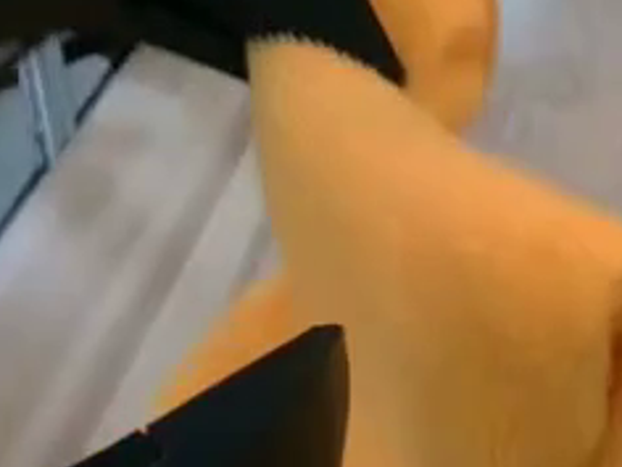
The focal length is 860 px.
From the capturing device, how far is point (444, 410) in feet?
0.45

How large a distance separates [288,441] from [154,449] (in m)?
0.01

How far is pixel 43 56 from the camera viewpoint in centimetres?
55.4

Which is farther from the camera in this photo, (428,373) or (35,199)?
(35,199)

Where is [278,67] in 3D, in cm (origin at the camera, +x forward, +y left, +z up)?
(15.8, 0.5, 3.0)

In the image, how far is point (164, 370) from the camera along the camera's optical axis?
33.1cm

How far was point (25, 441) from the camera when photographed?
1.182 ft

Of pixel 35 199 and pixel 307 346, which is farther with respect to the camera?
pixel 35 199

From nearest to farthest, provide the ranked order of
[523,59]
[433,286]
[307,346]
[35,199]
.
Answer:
[307,346]
[433,286]
[523,59]
[35,199]

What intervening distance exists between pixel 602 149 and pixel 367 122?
0.452 ft

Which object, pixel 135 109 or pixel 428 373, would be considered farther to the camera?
pixel 135 109

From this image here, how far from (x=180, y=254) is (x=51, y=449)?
9.0 centimetres

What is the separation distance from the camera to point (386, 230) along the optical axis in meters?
0.14

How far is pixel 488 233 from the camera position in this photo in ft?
0.41

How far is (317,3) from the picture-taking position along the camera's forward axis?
0.16 metres

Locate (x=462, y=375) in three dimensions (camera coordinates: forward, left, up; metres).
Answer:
(0.131, -0.024, -0.022)

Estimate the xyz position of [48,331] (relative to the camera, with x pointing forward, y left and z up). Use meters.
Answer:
(0.413, 0.113, -0.043)

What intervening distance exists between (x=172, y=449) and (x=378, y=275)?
0.07m

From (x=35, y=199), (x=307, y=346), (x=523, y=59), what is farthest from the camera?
(x=35, y=199)

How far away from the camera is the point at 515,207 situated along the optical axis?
0.406 feet

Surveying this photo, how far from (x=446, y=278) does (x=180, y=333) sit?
0.739ft

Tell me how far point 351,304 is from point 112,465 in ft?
0.25

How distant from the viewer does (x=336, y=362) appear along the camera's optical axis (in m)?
0.10
